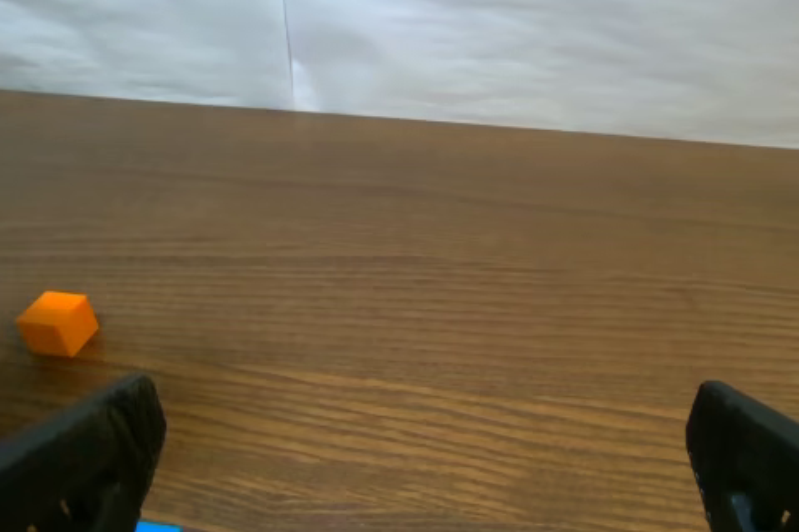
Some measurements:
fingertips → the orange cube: 29.8 cm
